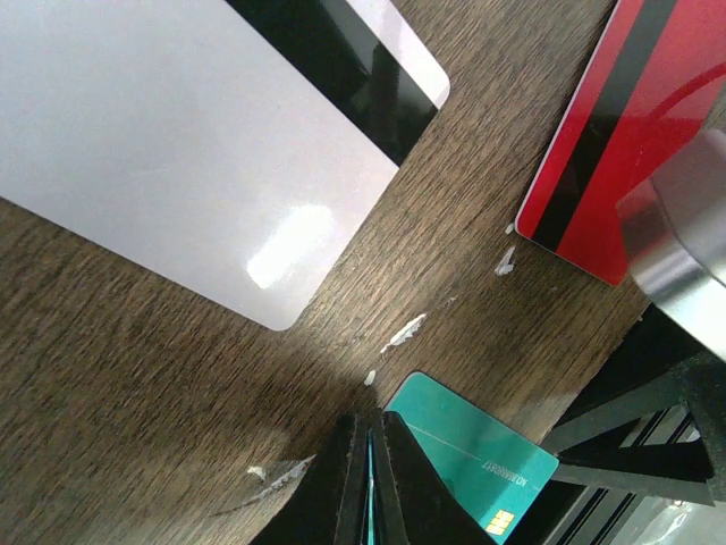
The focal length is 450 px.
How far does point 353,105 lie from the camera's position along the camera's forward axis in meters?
0.07

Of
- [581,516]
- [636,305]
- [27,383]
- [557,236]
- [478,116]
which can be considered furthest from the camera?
[581,516]

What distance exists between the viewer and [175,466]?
0.253ft

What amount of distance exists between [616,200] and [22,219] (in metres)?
0.13

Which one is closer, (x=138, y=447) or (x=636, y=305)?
(x=138, y=447)

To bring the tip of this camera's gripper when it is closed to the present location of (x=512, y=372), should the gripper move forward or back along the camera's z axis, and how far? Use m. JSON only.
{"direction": "forward", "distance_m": 0.025}

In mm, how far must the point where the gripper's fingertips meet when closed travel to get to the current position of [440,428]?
24

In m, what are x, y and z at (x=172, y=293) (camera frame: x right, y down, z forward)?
(-0.030, 0.003, 0.067)

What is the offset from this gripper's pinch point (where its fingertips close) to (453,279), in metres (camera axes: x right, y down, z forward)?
(0.018, -0.034, 0.001)

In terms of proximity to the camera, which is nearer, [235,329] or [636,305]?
[235,329]

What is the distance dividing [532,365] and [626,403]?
4.1 centimetres

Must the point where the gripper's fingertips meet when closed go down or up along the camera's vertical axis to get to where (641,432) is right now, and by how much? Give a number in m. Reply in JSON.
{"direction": "down", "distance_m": 0.028}

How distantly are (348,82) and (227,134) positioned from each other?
0.02 m

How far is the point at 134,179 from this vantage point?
5.9 cm

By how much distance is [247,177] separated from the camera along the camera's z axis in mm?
67

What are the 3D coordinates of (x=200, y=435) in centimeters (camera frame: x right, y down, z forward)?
(-2.9, 2.8, 7.8)

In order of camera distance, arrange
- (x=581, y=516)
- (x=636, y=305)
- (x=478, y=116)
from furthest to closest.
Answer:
(x=581, y=516), (x=636, y=305), (x=478, y=116)

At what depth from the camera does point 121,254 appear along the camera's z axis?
6.1 cm

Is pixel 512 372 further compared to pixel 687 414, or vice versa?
pixel 687 414

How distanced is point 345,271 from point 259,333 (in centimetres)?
1.9

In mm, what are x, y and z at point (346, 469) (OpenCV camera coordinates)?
(-3, 29, 67)

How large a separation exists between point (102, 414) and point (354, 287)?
0.150 feet

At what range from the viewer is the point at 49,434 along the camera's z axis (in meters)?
0.07

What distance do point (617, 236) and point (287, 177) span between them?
9.7 centimetres

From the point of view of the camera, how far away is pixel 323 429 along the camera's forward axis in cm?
9.2

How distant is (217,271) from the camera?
6.9 cm

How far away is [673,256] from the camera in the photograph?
0.07 metres
